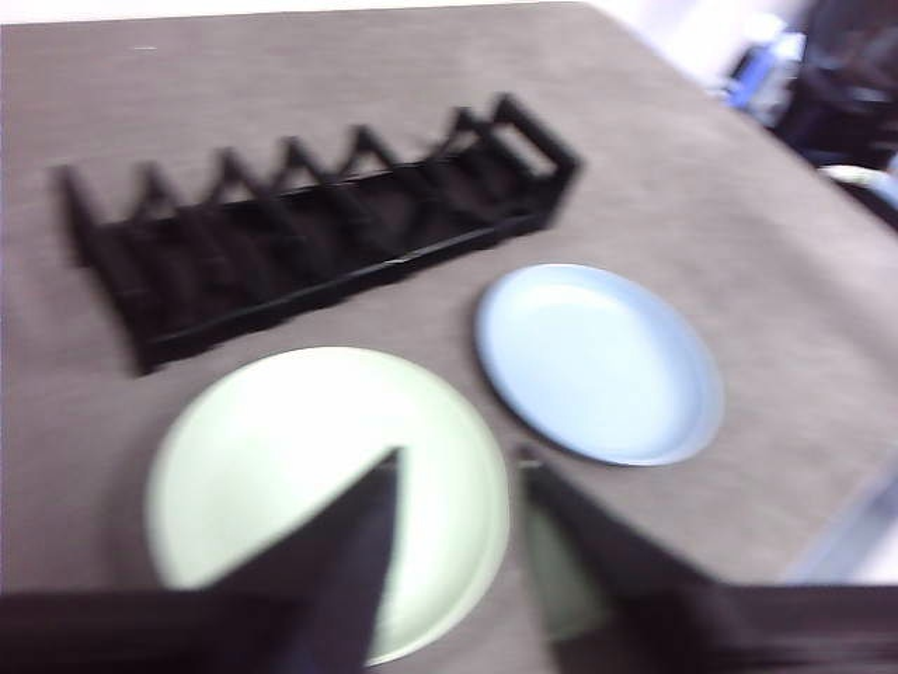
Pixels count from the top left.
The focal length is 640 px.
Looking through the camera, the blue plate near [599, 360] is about 53.2 cm away.
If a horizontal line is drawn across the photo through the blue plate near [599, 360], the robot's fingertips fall below it.
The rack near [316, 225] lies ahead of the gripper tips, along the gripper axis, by 40.0 cm.
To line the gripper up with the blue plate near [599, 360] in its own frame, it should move 11.7 cm to the right and 13.2 cm down.
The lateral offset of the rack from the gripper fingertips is 11.6 cm to the left.
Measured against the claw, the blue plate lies right.
